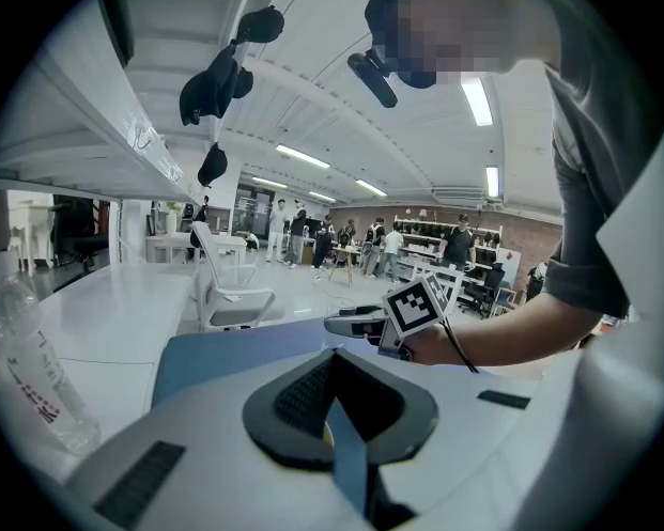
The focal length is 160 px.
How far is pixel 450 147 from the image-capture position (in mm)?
2150

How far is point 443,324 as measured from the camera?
8.11 inches

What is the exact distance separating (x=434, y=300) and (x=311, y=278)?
3290 millimetres

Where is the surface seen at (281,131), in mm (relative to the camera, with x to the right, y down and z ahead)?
(-1026, -2775, 2739)

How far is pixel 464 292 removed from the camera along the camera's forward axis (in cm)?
305.5

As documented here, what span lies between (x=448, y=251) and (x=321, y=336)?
2.824m

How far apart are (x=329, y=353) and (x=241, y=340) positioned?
31.9 cm

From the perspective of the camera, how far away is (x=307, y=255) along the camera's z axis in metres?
4.606

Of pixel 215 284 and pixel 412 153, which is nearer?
pixel 215 284

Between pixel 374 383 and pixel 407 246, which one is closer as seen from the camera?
pixel 374 383

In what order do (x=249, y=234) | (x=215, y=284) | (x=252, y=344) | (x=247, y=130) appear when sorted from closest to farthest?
(x=252, y=344) → (x=215, y=284) → (x=247, y=130) → (x=249, y=234)

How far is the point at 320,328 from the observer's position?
0.434m

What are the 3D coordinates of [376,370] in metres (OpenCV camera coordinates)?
(0.024, 0.056, 0.076)

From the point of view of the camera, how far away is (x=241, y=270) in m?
1.257

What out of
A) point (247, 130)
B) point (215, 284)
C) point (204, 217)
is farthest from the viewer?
point (247, 130)

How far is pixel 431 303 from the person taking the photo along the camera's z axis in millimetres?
189

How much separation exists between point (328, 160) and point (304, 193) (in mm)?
1558

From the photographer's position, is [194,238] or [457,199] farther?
[457,199]

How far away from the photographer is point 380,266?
474.4cm

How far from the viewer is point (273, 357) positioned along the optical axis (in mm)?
293

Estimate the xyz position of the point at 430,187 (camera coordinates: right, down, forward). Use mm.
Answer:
(2698, -2162, 3843)

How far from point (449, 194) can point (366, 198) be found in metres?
2.668

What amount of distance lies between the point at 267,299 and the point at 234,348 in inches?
23.02
